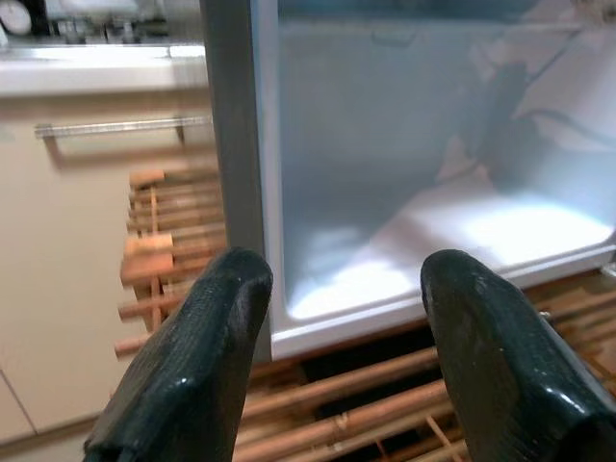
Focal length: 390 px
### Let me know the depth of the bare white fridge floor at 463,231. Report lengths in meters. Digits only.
0.403

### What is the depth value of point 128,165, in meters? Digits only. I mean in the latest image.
0.586

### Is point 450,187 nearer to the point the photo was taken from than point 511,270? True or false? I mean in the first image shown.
False

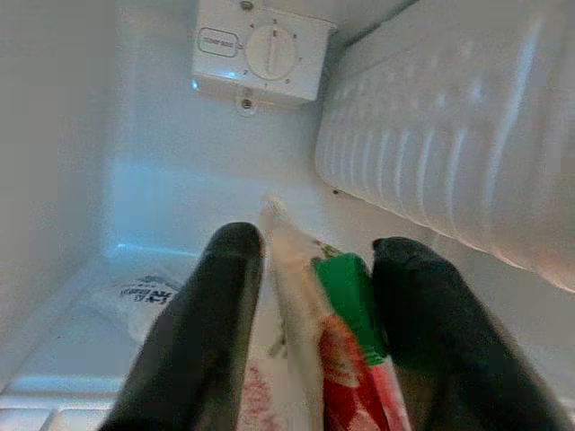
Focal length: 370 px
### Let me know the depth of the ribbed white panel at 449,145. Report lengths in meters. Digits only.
0.121

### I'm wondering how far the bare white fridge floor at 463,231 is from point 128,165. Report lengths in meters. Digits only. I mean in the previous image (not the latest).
0.486

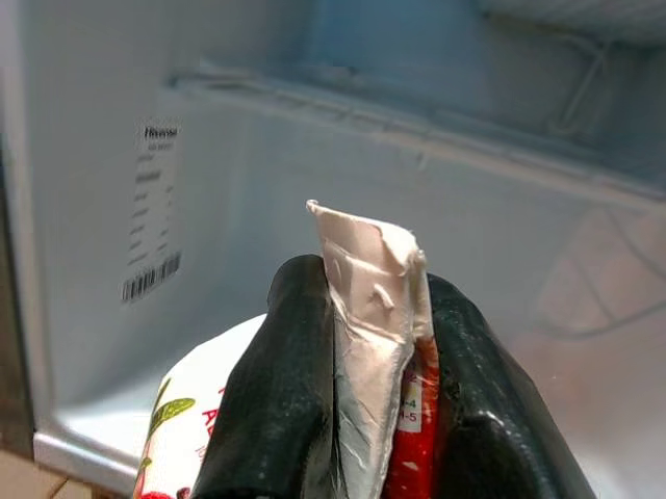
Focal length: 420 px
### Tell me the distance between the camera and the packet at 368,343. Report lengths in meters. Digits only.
0.064

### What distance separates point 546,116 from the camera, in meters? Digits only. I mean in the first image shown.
0.436

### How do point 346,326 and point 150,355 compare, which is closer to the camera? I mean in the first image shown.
point 150,355

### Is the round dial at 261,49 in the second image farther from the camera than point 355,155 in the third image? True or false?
False

